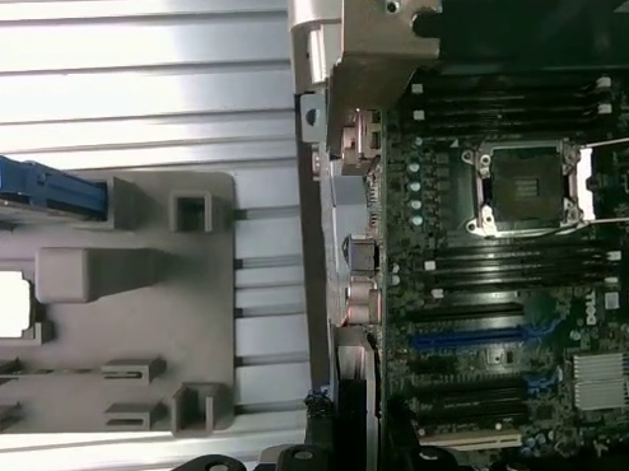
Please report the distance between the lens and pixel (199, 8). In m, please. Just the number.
0.42
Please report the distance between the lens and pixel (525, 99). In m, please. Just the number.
0.40
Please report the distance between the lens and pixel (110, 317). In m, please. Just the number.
0.40
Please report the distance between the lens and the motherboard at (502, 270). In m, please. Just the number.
0.39
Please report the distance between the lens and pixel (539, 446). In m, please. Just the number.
0.39
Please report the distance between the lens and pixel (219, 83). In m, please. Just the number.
0.42
